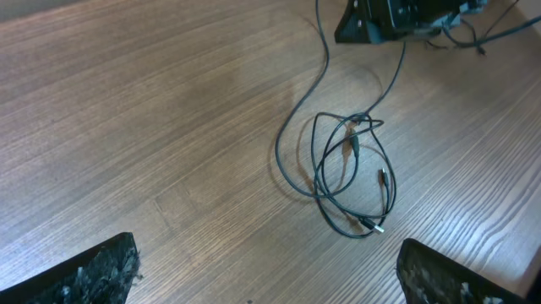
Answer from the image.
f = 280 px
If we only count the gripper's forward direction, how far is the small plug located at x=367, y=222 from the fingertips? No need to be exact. 24 centimeters
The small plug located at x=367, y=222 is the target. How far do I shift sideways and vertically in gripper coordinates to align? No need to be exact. right 14 centimeters, then down 19 centimeters
